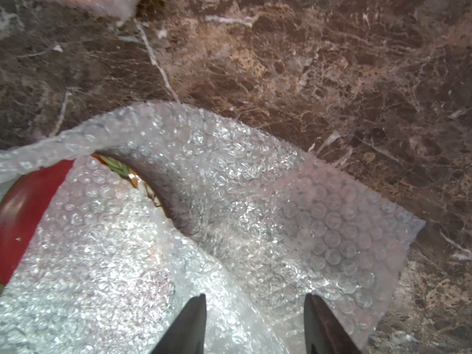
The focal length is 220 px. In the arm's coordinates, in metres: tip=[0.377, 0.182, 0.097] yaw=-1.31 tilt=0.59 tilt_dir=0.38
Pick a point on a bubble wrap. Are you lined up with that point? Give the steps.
Bubble wrap: pixel (299, 232)
Spot straight below the gripper: (260, 268)
Offset right in the image ≈ 0.030 m
Offset up in the image ≈ 0.025 m
Image right, in the arm's axes = (cos(yaw), sin(yaw)) = (cos(-1.31), sin(-1.31)) = (0.258, -0.966)
Image up, in the arm's axes = (-sin(yaw), cos(yaw)) = (0.966, 0.258)
Move = offset right × image right + offset up × image up = 0.030 × (0.258, -0.966) + 0.025 × (0.966, 0.258) = (0.032, -0.023) m
New position = tip + move = (0.377, 0.182) + (0.032, -0.023) = (0.409, 0.159) m
Length of the move = √(0.032² + (-0.023)²) = 0.039 m
Lined up (within 0.02 m)? 0.039 ≥ 0.02, so no
